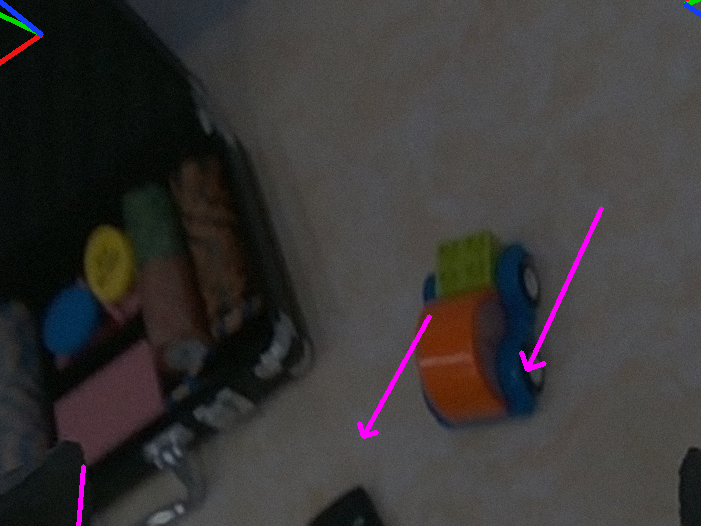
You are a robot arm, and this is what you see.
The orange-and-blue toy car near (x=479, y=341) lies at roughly 46.7 cm from the camera.
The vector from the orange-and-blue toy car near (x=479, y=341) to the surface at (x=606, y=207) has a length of 11.2 cm.
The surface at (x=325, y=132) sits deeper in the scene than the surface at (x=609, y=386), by 20.5 cm.
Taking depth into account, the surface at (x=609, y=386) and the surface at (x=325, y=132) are 29.0 cm apart.
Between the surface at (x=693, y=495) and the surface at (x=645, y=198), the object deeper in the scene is the surface at (x=645, y=198).
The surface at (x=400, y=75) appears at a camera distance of 65.5 cm.
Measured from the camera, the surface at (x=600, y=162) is 53.3 cm away.
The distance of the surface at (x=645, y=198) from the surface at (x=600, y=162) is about 3.9 cm.
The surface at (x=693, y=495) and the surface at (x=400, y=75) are 54.0 cm apart.
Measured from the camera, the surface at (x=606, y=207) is 51.8 cm away.
